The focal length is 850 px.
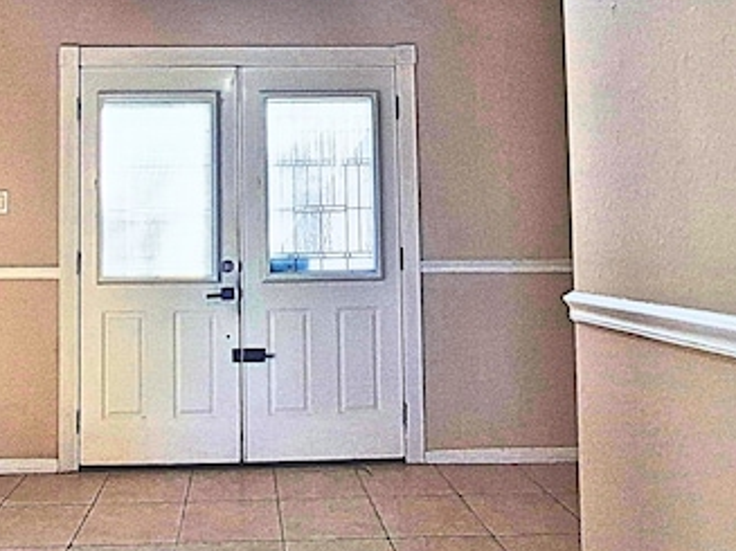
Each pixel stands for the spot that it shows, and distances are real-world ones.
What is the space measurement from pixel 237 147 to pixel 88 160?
2.30 feet

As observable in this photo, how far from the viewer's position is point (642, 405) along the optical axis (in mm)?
1438

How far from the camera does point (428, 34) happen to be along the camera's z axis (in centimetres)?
411

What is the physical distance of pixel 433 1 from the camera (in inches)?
162

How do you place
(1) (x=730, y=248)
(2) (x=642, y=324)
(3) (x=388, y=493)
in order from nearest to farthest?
(1) (x=730, y=248) < (2) (x=642, y=324) < (3) (x=388, y=493)

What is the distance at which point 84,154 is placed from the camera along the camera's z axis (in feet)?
12.6

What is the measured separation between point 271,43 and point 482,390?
6.37 ft

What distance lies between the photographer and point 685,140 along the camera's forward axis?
1.26 m

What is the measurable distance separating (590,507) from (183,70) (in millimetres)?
2940

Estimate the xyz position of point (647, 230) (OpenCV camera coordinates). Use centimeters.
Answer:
(43, -7, 140)

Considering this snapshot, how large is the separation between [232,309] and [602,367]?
2.64m

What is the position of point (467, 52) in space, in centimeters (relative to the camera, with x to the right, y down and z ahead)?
(47, -108, 414)

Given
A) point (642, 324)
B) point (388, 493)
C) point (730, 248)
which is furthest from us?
point (388, 493)

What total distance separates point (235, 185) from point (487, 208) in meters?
1.22

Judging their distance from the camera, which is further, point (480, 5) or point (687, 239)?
point (480, 5)

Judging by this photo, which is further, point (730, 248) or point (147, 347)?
point (147, 347)

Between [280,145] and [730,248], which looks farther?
[280,145]

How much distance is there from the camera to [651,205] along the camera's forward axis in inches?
54.2

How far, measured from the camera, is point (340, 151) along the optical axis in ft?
13.4

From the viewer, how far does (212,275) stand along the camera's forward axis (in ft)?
13.1

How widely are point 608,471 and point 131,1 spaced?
10.6 ft

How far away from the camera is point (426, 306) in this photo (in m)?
4.16

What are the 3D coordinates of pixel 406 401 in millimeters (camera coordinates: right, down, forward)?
(169, 592, 4149)
